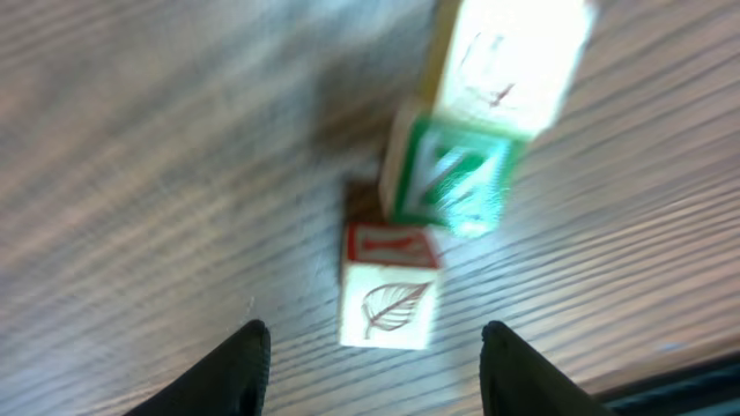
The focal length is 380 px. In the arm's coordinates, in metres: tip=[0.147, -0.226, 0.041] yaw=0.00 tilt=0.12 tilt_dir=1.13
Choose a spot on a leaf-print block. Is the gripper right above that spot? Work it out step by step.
Leaf-print block: pixel (391, 273)
Where the gripper would land: (364, 298)
Error right in the image ≈ 0.008 m
Error up in the image ≈ 0.009 m
Image right, in the arm's axes = (cos(yaw), sin(yaw)) = (cos(0.00), sin(0.00)) = (1.000, 0.000)
Image up, in the arm's axes = (-sin(yaw), cos(yaw)) = (0.000, 1.000)
Move = error right * image right + error up * image up = 0.008 * (1.000, 0.000) + 0.009 * (0.000, 1.000) = (0.008, 0.009) m
New position = tip + move = (0.147, -0.226) + (0.008, 0.009) = (0.155, -0.217) m
Distance to move = sqrt(0.008^2 + 0.009^2) = 0.012 m
Lined up (within 0.02 m)? 0.012 < 0.02, so yes
